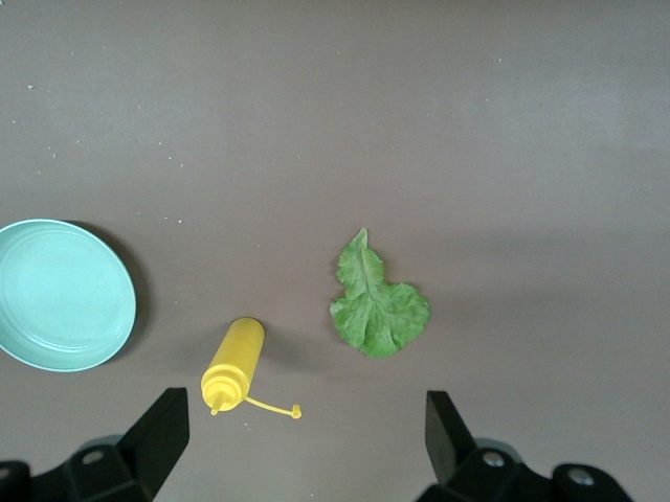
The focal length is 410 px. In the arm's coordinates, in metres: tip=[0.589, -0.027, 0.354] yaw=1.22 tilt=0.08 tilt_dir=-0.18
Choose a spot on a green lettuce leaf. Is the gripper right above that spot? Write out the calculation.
Green lettuce leaf: pixel (375, 304)
Where the gripper would land: (322, 246)
Error right in the image: about 0.066 m
Error up in the image: about -0.076 m
Image right, in the arm's axes = (cos(yaw), sin(yaw)) = (cos(1.22), sin(1.22)) = (0.344, 0.939)
Image up, in the arm's axes = (-sin(yaw), cos(yaw)) = (-0.939, 0.344)
Move = error right * image right + error up * image up = 0.066 * (0.344, 0.939) + (-0.076) * (-0.939, 0.344) = (0.094, 0.036) m
Goal = tip + move = (0.589, -0.027) + (0.094, 0.036) = (0.683, 0.009) m
Length of the move = sqrt(0.094^2 + 0.036^2) = 0.101 m
Lined up (within 0.02 m)? 0.101 >= 0.02, so no
